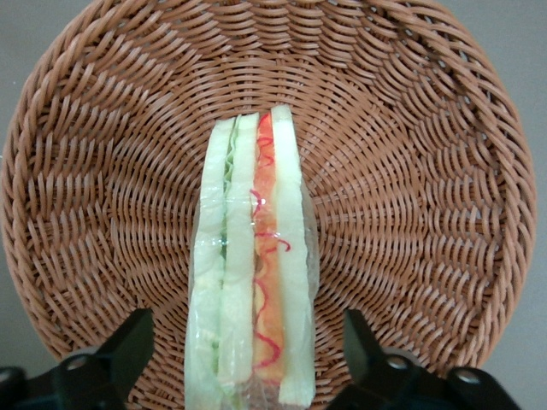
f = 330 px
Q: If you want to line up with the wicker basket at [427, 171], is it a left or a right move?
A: Right.
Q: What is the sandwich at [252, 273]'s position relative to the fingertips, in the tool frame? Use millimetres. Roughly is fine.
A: Right by 3 mm, up by 31 mm and back by 25 mm.
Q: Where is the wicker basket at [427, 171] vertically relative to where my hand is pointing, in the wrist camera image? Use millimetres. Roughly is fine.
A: Up by 68 mm.
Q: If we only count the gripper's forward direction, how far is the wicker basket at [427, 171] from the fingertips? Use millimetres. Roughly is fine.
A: 58 mm.
